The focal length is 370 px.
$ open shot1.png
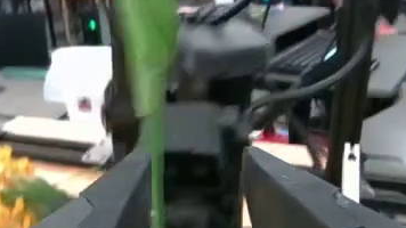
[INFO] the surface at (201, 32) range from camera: 24.6 cm.
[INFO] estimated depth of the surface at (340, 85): 54.1 cm.
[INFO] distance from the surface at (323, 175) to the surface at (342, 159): 8.4 cm.
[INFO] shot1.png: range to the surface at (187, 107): 20.4 cm.
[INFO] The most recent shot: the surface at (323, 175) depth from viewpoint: 64.0 cm.
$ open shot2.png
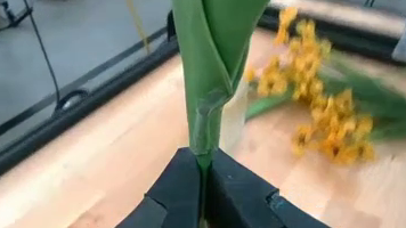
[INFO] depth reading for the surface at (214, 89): 9.1 cm.
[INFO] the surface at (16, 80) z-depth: 205.1 cm.
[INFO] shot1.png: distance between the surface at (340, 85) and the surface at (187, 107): 39.3 cm.
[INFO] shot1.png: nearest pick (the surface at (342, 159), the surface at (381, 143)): The surface at (342, 159).
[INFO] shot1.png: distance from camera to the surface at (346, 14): 50.3 cm.
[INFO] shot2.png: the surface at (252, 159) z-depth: 43.2 cm.
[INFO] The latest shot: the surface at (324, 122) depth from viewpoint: 44.2 cm.
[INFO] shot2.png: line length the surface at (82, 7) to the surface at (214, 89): 294.9 cm.
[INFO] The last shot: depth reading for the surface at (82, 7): 276.4 cm.
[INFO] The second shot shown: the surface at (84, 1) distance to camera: 284.2 cm.
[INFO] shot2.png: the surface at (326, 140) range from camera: 42.3 cm.
